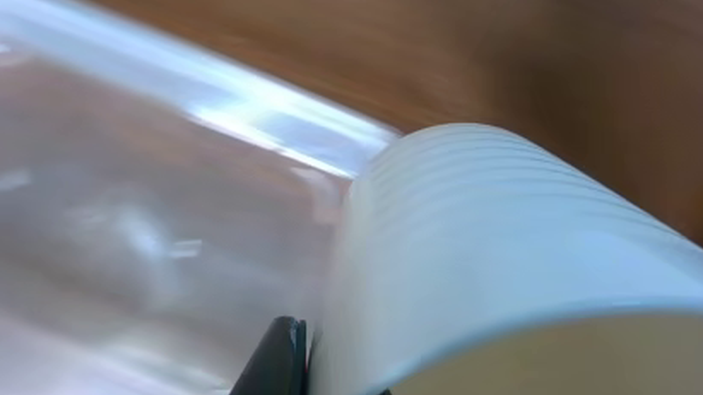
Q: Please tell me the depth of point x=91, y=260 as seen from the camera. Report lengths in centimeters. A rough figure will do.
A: approximately 33 cm
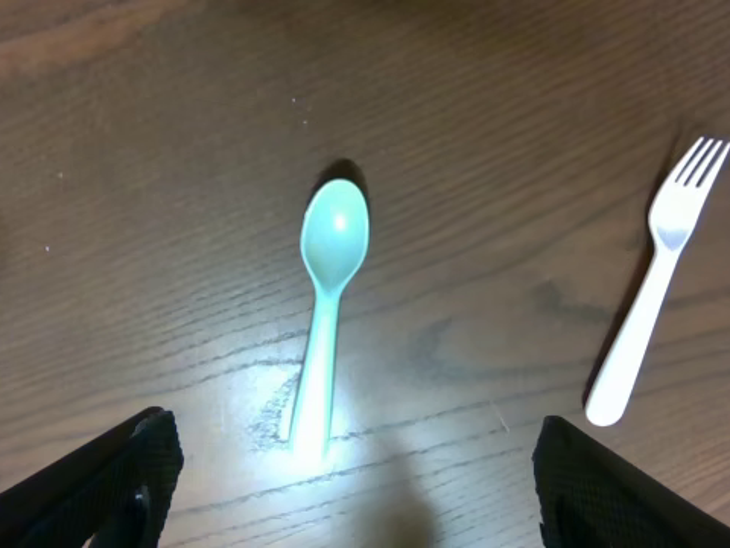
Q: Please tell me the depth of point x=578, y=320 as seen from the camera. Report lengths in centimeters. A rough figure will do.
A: approximately 27 cm
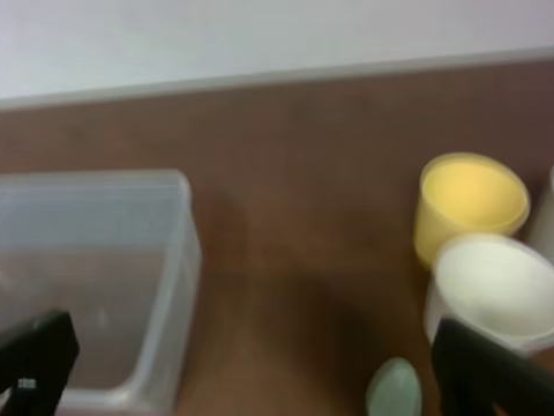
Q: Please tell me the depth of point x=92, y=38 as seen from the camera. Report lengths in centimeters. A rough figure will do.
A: approximately 51 cm
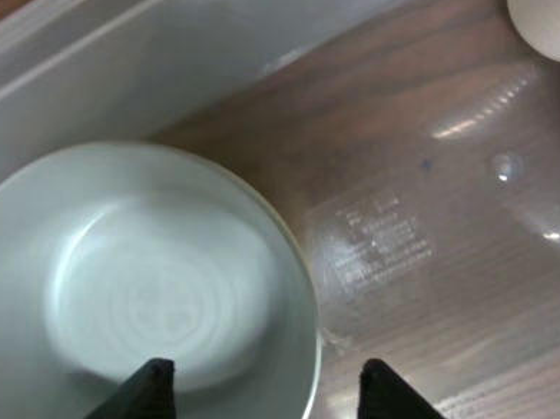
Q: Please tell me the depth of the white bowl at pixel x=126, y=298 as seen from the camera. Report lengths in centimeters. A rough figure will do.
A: approximately 18 cm
